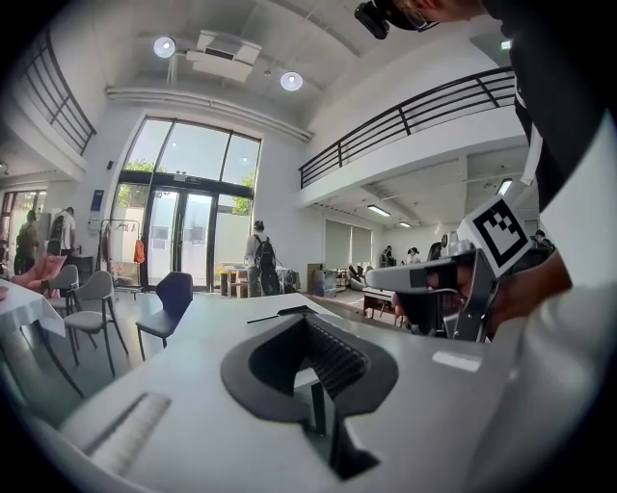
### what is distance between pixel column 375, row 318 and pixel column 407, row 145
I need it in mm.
3020

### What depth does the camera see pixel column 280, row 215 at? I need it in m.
4.004

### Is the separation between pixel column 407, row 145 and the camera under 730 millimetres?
No.

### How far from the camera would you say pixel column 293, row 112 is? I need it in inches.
160.5

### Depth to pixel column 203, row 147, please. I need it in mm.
2961

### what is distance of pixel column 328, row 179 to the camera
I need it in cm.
312.2

